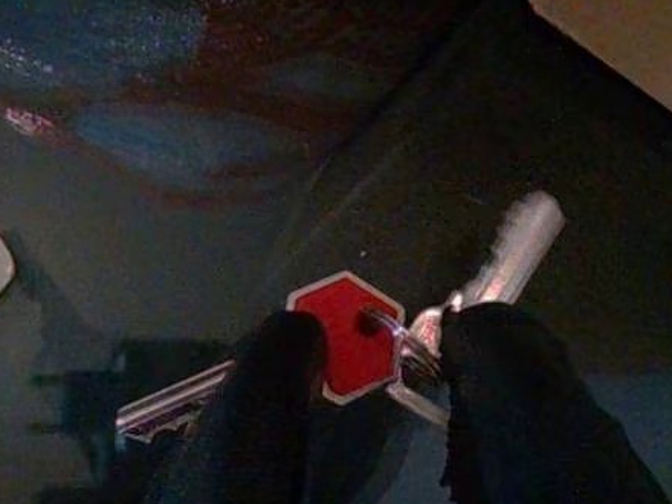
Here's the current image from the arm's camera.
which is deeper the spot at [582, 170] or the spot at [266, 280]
the spot at [582, 170]
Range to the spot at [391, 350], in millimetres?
119 mm
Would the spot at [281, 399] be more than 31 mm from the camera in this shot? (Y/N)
Y
